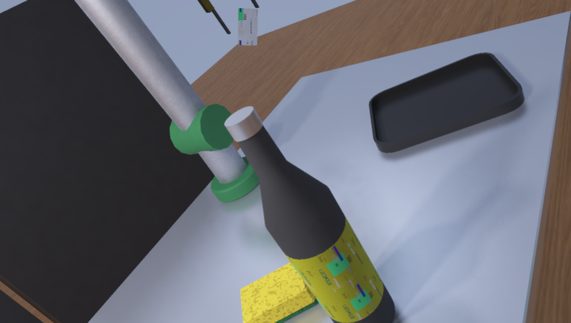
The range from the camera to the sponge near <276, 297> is 538 mm.
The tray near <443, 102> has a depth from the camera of 775 mm.
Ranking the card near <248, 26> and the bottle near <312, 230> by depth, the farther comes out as the card.
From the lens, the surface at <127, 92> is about 1646 mm away.
